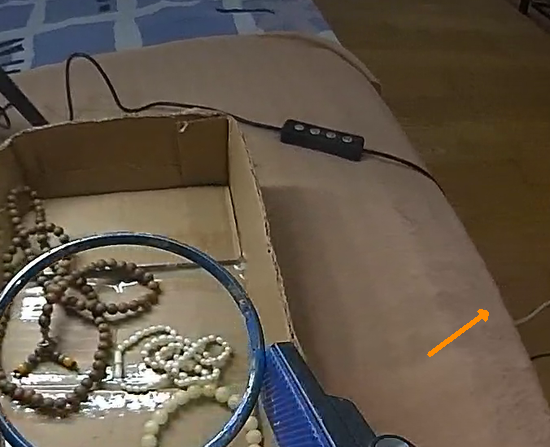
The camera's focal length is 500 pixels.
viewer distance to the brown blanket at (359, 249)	34 cm
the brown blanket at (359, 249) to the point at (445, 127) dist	79 cm
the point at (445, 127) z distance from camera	104 cm
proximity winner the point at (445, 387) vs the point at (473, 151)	the point at (445, 387)
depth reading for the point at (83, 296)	29 cm
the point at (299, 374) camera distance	11 cm
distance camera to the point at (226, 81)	48 cm
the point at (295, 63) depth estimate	52 cm
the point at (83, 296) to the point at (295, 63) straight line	35 cm
